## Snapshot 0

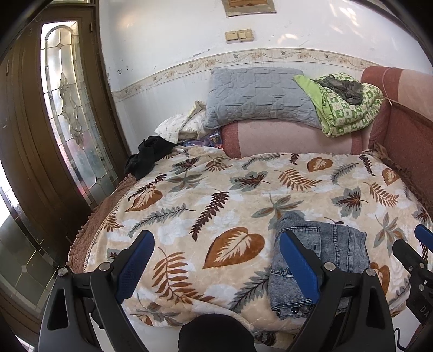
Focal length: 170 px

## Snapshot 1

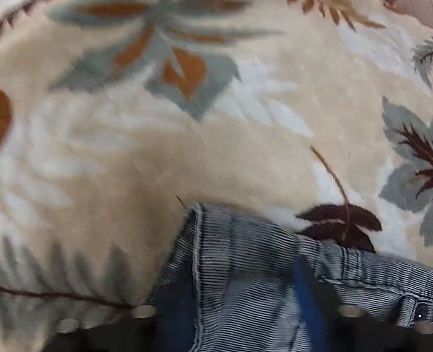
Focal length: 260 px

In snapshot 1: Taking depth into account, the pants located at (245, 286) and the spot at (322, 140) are 0.096 m apart.
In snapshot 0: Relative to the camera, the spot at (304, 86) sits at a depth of 0.634 m.
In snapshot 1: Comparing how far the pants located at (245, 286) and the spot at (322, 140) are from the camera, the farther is the spot at (322, 140).
